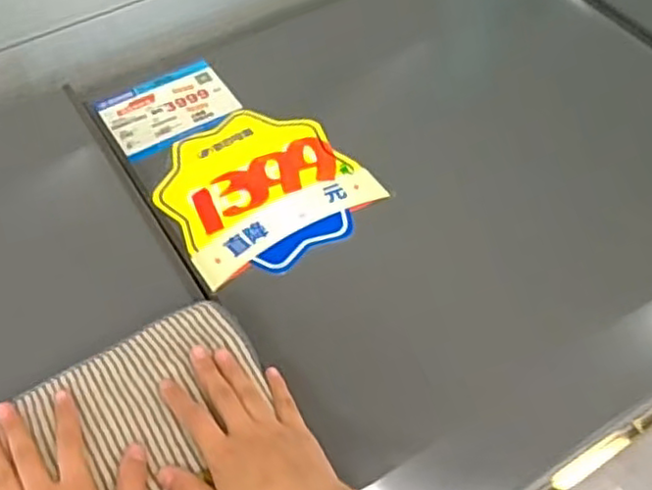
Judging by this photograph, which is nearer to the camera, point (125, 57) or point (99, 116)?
point (99, 116)

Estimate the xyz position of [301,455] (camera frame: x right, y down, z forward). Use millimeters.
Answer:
(-19, 140, 454)

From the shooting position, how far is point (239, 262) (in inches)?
24.47

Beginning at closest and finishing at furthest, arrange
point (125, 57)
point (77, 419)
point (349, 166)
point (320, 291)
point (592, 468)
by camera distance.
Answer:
1. point (77, 419)
2. point (320, 291)
3. point (349, 166)
4. point (125, 57)
5. point (592, 468)

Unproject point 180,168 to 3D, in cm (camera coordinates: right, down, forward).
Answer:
(-15.0, -7.8, 67.6)

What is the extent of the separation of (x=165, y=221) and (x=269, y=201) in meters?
0.10

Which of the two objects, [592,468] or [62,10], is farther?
[592,468]

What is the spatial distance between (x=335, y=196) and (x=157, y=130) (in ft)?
0.68

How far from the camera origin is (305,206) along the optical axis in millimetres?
668

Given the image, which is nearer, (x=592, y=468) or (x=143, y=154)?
(x=143, y=154)

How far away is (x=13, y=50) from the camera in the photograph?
71.4cm

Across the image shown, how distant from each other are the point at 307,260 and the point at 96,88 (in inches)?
15.38

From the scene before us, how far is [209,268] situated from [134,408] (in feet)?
0.53

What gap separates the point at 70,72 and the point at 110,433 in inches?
18.45

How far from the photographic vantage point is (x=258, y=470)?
17.57 inches

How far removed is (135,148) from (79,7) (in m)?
0.19

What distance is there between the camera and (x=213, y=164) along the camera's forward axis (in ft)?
2.25

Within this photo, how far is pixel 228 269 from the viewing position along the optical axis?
61.6 centimetres

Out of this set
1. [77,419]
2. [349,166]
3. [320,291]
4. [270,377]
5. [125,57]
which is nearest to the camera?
[77,419]

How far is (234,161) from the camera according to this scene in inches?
27.23

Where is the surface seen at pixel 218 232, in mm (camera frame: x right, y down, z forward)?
(-106, -12, 641)

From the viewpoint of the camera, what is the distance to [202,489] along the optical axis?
1.489 feet

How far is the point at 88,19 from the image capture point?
0.74 m
